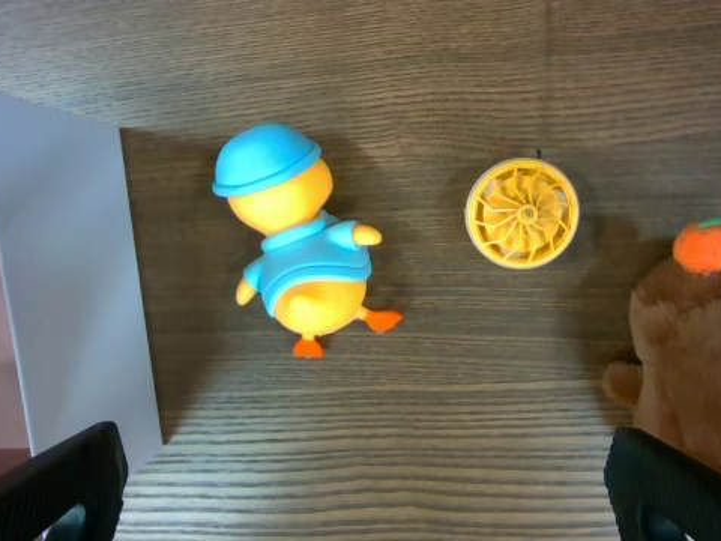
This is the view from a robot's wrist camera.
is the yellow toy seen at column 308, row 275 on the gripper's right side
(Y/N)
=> N
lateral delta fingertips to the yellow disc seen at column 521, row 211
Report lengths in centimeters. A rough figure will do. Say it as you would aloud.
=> Seven centimetres right
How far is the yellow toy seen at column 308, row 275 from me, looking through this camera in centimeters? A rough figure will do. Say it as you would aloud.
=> Twenty-two centimetres
